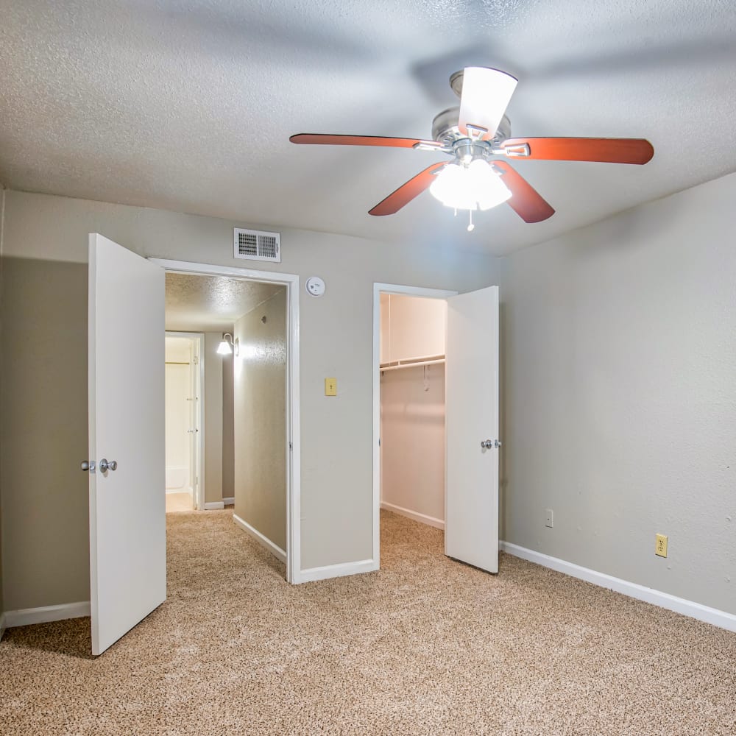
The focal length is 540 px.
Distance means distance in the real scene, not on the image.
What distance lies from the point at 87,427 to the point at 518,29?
2.71m

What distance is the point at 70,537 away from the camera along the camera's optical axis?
2.90 m

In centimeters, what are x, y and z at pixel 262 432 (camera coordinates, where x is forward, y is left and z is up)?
(454, 89, -55)

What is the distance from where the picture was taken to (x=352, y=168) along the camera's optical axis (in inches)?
101

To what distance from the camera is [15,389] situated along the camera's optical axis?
2816mm

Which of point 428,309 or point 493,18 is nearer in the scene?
point 493,18

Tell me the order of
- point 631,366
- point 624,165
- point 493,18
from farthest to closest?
point 631,366, point 624,165, point 493,18

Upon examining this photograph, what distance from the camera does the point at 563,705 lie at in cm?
201

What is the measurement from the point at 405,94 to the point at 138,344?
1.86 metres

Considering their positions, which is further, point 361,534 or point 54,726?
point 361,534

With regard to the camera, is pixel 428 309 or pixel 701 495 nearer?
pixel 701 495

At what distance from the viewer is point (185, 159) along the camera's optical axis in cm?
249

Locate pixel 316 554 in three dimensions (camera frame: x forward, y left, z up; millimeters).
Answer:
(3479, 337, -1211)

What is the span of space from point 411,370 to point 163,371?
270cm

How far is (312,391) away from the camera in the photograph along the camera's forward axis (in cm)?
352

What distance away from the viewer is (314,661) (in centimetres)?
238

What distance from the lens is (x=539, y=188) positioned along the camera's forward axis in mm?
2832

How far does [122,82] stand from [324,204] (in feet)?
4.30

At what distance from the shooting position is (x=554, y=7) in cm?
155

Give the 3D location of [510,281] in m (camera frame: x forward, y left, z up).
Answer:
(4.16, -1.11, 0.67)

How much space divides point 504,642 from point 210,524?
11.6ft

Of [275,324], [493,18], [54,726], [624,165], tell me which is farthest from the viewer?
[275,324]

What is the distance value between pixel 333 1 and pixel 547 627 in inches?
110
